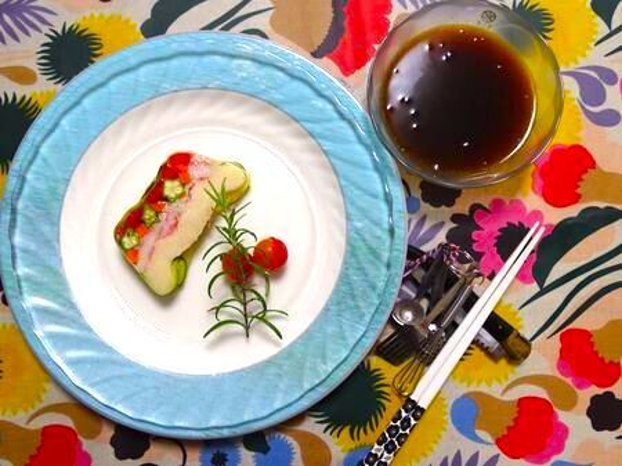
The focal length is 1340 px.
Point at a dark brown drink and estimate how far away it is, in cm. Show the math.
Position in the image: (458, 100)
Edge pixels: (384, 80), (531, 119)
Span in pixels = √((531 − 384)² + (119 − 80)²) = 152 px
True span ≈ 9.8 cm
Distance from the camera = focal length × true span ÷ span in pixels = 1340 × 9.8 ÷ 152 = 86.4 cm
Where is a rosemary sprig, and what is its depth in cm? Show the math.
Position in the image: (243, 289)
Edge pixels: (223, 183), (249, 335)
Span in pixels = √((249 − 223)² + (335 − 183)²) = 154 px
True span ≈ 10.1 cm
Distance from the camera = focal length × true span ÷ span in pixels = 1340 × 10.1 ÷ 154 = 87.9 cm
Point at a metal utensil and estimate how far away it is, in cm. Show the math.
Position in the image: (433, 336)
Edge pixels: (400, 393), (472, 271)
Span in pixels = √((472 − 400)² + (393 − 271)²) = 142 px
True span ≈ 9.2 cm
Distance from the camera = focal length × true span ÷ span in pixels = 1340 × 9.2 ÷ 142 = 86.8 cm
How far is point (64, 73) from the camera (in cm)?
89.5
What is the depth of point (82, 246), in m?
0.885
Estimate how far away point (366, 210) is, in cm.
86.5
